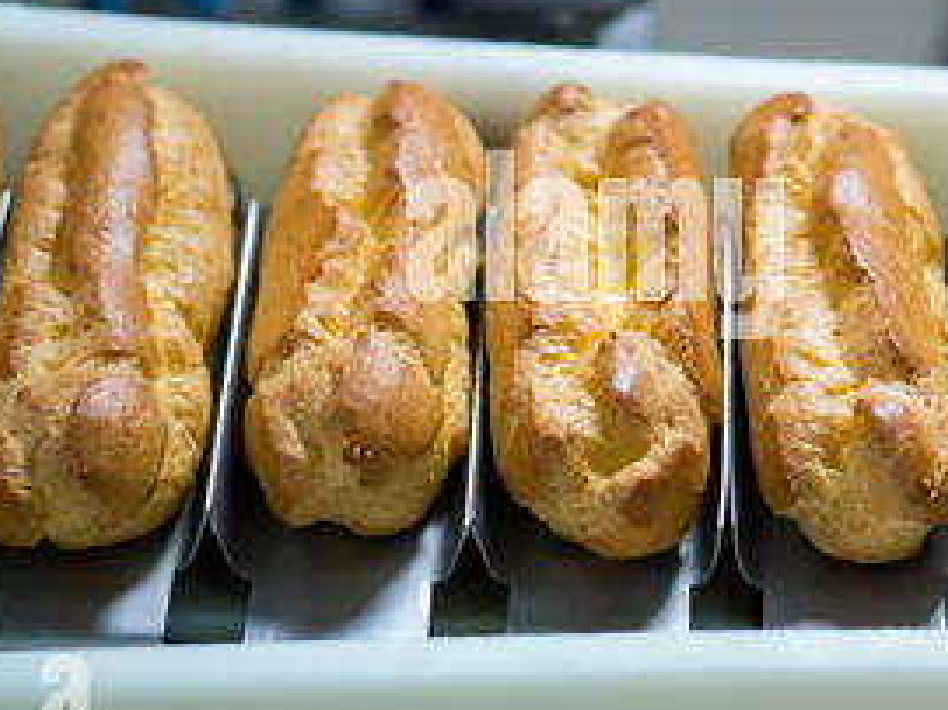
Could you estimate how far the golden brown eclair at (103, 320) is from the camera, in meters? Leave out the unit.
0.70
